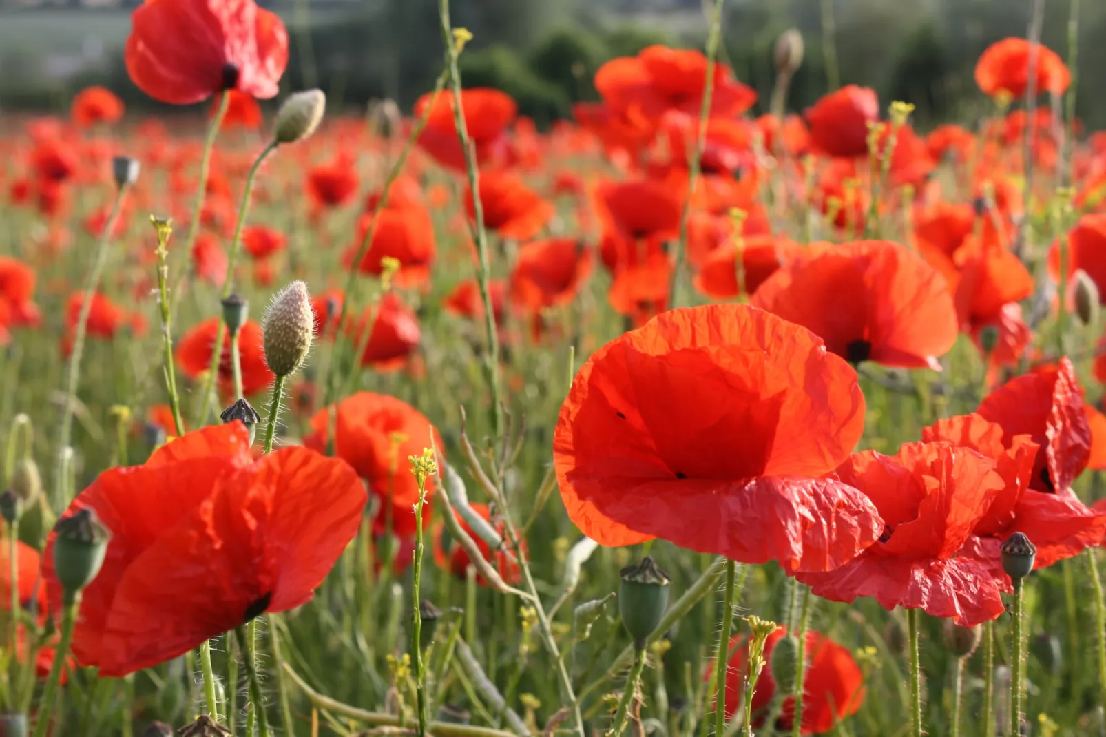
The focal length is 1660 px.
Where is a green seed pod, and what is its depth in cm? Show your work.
Location: (78, 550)
Endpoints: (69, 603), (87, 507)
Span in pixels = sqrt((87 - 69)^2 + (603 - 507)^2) = 98 px
True span ≈ 1.8 cm
Distance from the camera = focal length * true span / span in pixels = 1660 * 1.8 / 98 = 30.5 cm
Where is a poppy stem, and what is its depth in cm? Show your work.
Location: (80, 346)
Endpoints: (53, 505), (120, 186)
Span in pixels = sqrt((120 - 53)^2 + (505 - 186)^2) = 326 px
True span ≈ 11.4 cm
Distance from the camera = focal length * true span / span in pixels = 1660 * 11.4 / 326 = 58.0 cm
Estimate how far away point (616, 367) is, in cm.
36.5
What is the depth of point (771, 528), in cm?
35.1
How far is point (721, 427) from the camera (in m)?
0.367
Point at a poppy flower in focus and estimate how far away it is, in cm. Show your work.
Location: (695, 450)
Endpoints: (562, 408), (874, 508)
Span in pixels = sqrt((874 - 562)^2 + (508 - 408)^2) = 328 px
True span ≈ 7.2 cm
Distance from the camera = focal length * true span / span in pixels = 1660 * 7.2 / 328 = 36.4 cm
